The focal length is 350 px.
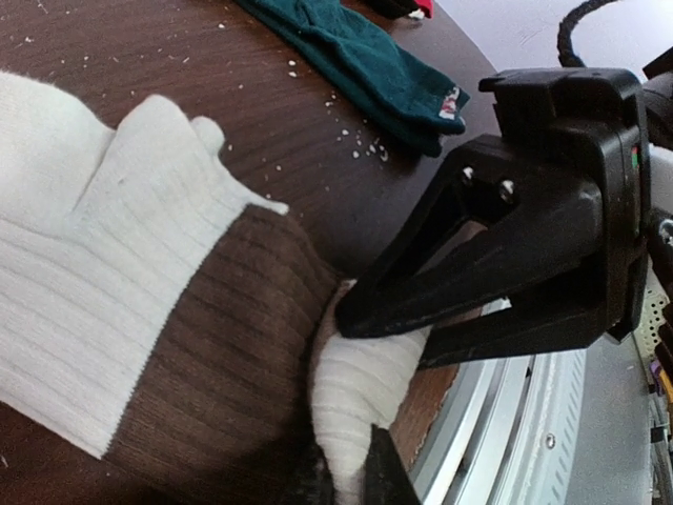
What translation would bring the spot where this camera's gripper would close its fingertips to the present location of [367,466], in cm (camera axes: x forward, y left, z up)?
(-1.9, -0.4, 0.4)

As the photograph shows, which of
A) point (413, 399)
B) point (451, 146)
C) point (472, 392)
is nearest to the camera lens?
point (413, 399)

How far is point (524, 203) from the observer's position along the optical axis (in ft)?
0.269

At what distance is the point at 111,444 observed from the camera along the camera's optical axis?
62 millimetres

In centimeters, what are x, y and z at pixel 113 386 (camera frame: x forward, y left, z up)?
(6.7, 5.5, -2.9)

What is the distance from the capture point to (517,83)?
96 mm

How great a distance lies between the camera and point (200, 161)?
0.317 ft

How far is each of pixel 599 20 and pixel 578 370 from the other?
1.996 feet

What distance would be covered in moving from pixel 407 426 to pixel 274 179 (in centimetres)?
10.3

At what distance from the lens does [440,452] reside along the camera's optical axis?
12.7 cm

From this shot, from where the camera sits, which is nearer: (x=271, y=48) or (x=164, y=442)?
(x=164, y=442)

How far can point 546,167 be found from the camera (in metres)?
0.082

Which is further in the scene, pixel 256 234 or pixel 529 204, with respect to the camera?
pixel 256 234

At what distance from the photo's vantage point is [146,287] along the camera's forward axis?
0.266 ft

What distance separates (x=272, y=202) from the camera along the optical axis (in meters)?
0.119

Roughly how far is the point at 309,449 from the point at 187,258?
60 mm

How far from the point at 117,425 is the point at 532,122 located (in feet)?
0.477

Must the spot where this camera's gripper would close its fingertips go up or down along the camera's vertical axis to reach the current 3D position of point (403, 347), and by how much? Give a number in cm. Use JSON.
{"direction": "up", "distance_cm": 2.8}

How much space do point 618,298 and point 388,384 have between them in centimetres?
8.1

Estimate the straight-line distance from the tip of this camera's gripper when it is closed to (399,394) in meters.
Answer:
0.021

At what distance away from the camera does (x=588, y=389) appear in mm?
244

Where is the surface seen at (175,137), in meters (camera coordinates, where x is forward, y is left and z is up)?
(0.092, 0.051, 0.037)

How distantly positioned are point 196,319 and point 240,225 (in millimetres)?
32

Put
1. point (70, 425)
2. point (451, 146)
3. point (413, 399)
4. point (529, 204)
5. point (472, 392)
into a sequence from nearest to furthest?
point (70, 425)
point (529, 204)
point (413, 399)
point (472, 392)
point (451, 146)

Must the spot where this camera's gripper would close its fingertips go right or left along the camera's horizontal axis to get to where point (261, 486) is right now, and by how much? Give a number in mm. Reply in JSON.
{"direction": "left", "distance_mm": 24}

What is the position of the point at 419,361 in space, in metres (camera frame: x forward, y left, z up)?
(0.104, -0.022, -0.030)

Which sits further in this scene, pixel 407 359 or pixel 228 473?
pixel 407 359
